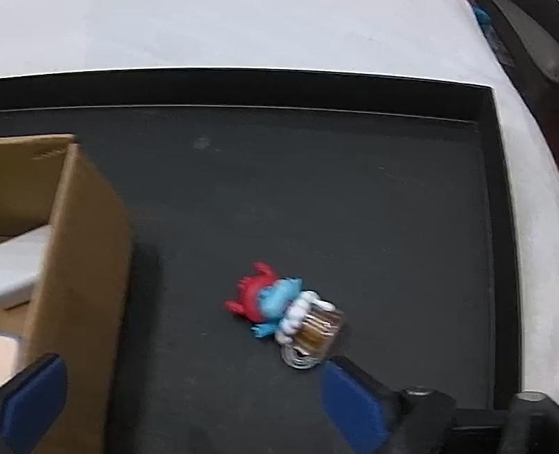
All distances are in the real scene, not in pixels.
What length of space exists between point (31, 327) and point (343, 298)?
0.165 m

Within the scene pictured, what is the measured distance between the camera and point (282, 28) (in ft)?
1.310

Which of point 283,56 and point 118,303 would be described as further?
point 283,56

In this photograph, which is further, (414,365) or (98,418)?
(414,365)

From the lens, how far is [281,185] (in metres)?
0.317

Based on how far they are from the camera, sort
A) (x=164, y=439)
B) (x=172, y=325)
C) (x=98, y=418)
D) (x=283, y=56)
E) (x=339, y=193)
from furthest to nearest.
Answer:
(x=283, y=56)
(x=339, y=193)
(x=172, y=325)
(x=164, y=439)
(x=98, y=418)

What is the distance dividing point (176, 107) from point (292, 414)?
0.218 m

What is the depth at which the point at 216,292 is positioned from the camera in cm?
28.6

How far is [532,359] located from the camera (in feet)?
0.831

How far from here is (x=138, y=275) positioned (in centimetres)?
29.3

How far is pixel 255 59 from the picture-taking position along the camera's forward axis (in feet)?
1.249

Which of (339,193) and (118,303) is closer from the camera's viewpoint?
(118,303)

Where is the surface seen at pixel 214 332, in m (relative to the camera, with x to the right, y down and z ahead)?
(-0.034, 0.057, 0.275)

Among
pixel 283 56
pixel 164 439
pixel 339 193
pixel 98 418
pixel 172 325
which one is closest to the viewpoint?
pixel 98 418

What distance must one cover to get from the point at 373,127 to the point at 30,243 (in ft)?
0.740

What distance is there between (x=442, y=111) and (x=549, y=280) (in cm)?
12.9

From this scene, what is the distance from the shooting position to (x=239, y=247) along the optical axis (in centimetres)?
29.9

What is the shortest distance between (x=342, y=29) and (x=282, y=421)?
298 millimetres

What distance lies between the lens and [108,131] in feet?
1.132

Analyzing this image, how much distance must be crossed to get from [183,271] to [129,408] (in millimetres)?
84

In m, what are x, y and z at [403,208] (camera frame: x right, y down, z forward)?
(0.075, -0.011, 0.307)

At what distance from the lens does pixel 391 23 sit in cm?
39.6

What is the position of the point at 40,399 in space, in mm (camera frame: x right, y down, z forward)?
(-53, 39, 103)
